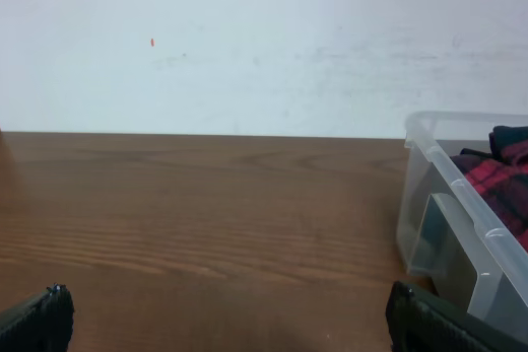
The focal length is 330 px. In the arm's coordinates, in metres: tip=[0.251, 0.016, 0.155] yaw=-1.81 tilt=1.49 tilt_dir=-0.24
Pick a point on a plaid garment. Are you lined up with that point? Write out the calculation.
Plaid garment: pixel (503, 172)
Going straight down, the gripper lands: below the picture
Offset right in the picture ≈ 0.222 m
Offset up in the picture ≈ 0.162 m
Picture right, in the arm's axes = (cos(yaw), sin(yaw)) = (cos(-1.81), sin(-1.81)) = (-0.237, -0.972)
Picture up, in the arm's axes = (-sin(yaw), cos(yaw)) = (0.972, -0.237)
Move = offset right × picture right + offset up × picture up = 0.222 × (-0.237, -0.972) + 0.162 × (0.972, -0.237) = (0.105, -0.254) m
Goal = tip + move = (0.251, 0.016) + (0.105, -0.254) = (0.356, -0.238) m
Distance to move = √(0.105² + (-0.254)²) = 0.275 m
Lined up (within 0.02 m)? 0.275 ≥ 0.02, so no
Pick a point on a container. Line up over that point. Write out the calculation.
Container: pixel (478, 270)
Going straight down, the gripper lands: below the picture
Offset right in the picture ≈ 0.151 m
Offset up in the picture ≈ 0.075 m
Picture right, in the arm's axes = (cos(yaw), sin(yaw)) = (cos(-1.81), sin(-1.81)) = (-0.237, -0.972)
Picture up, in the arm's axes = (-sin(yaw), cos(yaw)) = (0.972, -0.237)
Move = offset right × picture right + offset up × picture up = 0.151 × (-0.237, -0.972) + 0.075 × (0.972, -0.237) = (0.037, -0.165) m
Goal = tip + move = (0.251, 0.016) + (0.037, -0.165) = (0.288, -0.149) m
Distance to move = √(0.037² + (-0.165)²) = 0.169 m
Lined up before moving (within 0.02 m)? 0.169 ≥ 0.02, so no
